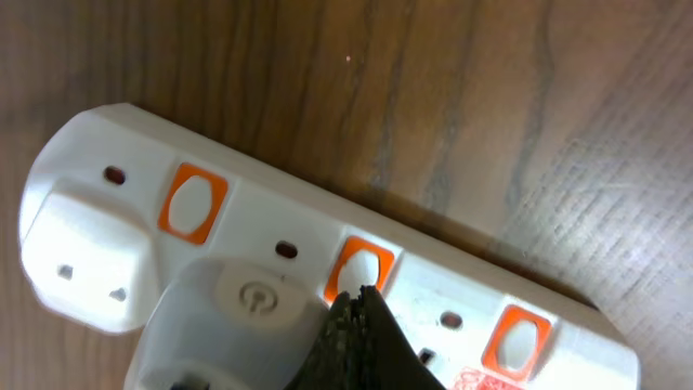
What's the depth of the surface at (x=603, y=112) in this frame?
102 millimetres.

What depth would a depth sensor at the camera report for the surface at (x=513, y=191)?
114 millimetres.

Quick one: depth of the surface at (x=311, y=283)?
107 millimetres.

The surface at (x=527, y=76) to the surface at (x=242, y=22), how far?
86 millimetres.

